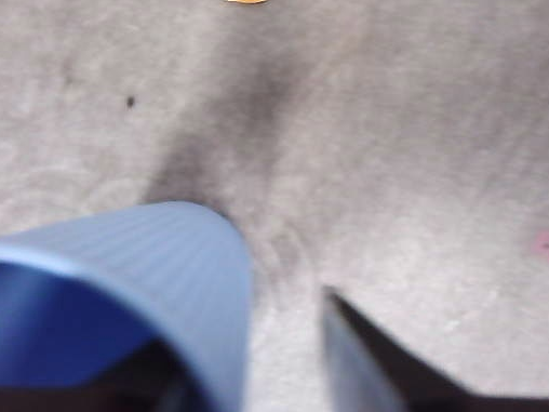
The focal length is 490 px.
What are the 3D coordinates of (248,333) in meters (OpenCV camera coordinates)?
(-0.010, 0.047, 0.181)

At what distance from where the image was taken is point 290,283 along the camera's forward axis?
19.3cm

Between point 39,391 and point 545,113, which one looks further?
point 545,113

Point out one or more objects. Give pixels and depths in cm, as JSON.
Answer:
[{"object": "cup wall", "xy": [158, 273], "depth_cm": 10.1}]

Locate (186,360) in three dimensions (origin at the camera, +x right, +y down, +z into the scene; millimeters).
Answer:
(-16, 28, 89)

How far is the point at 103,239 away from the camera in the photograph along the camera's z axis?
0.367ft

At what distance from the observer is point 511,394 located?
191mm

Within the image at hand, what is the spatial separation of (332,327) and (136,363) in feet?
0.142

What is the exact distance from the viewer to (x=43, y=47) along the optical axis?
0.186 m

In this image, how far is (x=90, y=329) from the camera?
14.6cm

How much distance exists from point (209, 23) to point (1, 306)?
0.375ft

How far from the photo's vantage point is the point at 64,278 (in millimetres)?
146

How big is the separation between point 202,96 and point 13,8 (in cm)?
7.9

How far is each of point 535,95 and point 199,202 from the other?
0.127m

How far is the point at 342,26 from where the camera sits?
0.171 m

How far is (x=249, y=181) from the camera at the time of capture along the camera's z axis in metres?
0.187

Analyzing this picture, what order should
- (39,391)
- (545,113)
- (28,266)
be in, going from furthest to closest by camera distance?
1. (545,113)
2. (28,266)
3. (39,391)

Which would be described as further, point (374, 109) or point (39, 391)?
point (374, 109)
